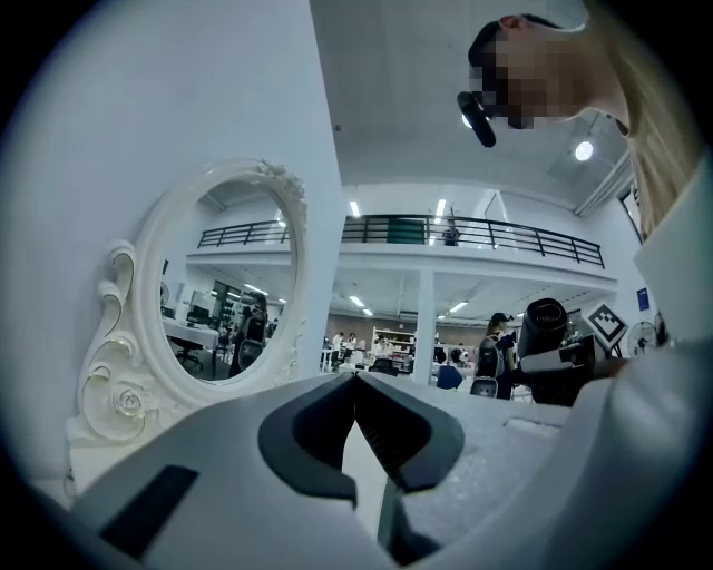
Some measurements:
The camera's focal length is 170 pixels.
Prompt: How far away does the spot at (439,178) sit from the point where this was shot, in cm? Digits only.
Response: 351.8

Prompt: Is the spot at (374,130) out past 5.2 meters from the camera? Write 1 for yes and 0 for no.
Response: 0

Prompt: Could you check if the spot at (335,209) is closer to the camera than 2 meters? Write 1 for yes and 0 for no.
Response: 1

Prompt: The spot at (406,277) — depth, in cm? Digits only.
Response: 313.8

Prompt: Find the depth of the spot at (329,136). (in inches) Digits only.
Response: 32.1

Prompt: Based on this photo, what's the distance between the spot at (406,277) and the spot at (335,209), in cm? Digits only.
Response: 238.6

